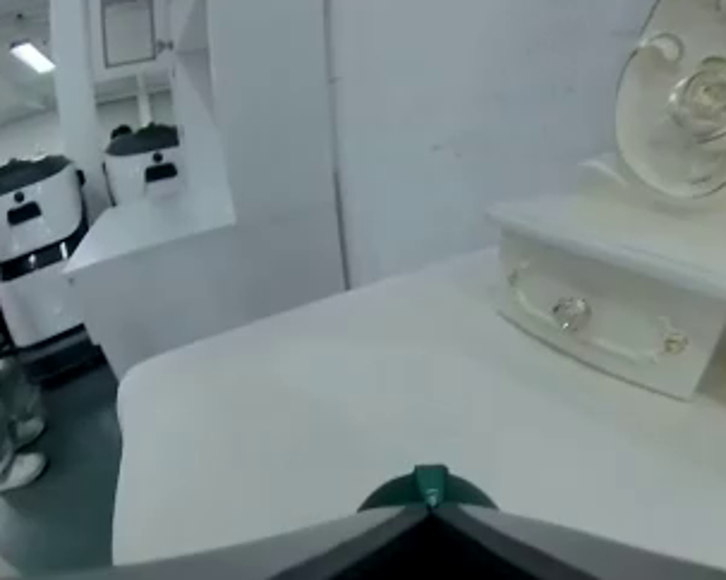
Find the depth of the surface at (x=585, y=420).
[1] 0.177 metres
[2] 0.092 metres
1

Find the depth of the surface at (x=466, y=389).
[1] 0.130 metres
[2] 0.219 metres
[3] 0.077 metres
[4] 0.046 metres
2

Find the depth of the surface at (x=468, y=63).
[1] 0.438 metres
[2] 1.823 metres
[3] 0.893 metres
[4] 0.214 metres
1

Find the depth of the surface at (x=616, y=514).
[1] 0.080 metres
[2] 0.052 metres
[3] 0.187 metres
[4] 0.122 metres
4

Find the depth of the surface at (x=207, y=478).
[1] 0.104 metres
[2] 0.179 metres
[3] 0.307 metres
2

